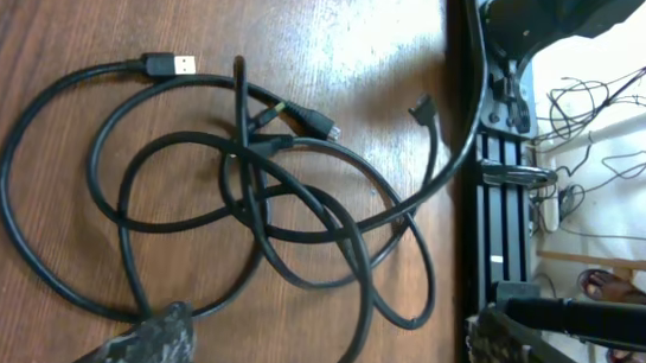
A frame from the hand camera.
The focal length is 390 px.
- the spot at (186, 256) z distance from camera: 25.0 cm
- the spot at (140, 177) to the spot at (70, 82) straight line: 7.0 cm
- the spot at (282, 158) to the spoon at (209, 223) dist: Spoon not visible
